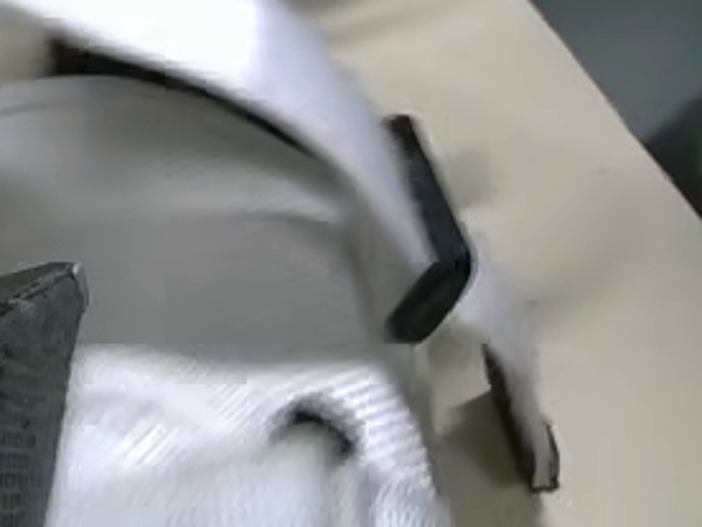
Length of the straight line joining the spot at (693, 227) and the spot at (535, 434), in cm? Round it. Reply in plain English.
The vector from the spot at (693, 227) to the spot at (535, 434) has a length of 8 centimeters.
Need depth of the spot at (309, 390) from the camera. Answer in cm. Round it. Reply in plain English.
Looking through the camera, the spot at (309, 390) is about 12 centimeters away.
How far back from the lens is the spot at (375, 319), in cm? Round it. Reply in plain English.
In this image, the depth of the spot at (375, 319) is roughly 13 centimeters.
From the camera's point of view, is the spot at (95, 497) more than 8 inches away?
nope
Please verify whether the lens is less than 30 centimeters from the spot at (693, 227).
yep
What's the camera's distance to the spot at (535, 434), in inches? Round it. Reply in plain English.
The camera is separated from the spot at (535, 434) by 7 inches.
